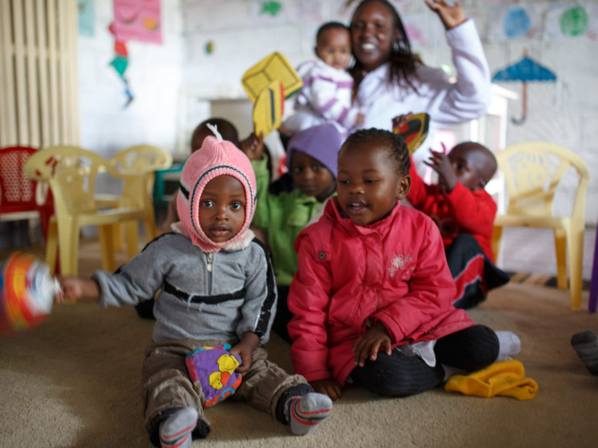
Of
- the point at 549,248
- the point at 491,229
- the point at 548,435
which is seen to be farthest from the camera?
the point at 549,248

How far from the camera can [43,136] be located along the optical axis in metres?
3.67

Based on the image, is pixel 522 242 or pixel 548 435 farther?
pixel 522 242

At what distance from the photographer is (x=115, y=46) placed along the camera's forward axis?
4.24 meters

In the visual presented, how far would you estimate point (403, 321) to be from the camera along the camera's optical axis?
1.24m

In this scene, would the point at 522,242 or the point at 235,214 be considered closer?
the point at 235,214

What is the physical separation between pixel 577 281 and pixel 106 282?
1.79 meters

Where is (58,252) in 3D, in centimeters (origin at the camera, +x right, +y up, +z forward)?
(-129, -15, 267)

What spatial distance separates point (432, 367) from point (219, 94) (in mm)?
3990

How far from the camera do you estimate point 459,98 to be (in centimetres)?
204

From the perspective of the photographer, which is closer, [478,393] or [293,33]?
[478,393]

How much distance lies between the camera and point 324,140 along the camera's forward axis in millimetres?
1759

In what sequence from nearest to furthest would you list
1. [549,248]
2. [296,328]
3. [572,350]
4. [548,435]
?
[548,435]
[296,328]
[572,350]
[549,248]

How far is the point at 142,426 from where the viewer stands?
114 cm

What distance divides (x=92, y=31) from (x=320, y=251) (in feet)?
11.8

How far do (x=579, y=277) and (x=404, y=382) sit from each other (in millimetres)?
1196

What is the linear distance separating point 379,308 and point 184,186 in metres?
0.60

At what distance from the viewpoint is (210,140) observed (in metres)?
1.30

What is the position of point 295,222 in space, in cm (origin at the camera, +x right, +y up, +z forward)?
(-1, 1, 176)

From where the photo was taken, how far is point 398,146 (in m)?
1.33

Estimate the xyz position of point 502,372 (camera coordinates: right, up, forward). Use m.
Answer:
(0.55, -0.40, 1.34)

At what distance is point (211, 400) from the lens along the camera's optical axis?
3.86ft

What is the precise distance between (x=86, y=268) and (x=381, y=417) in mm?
2080
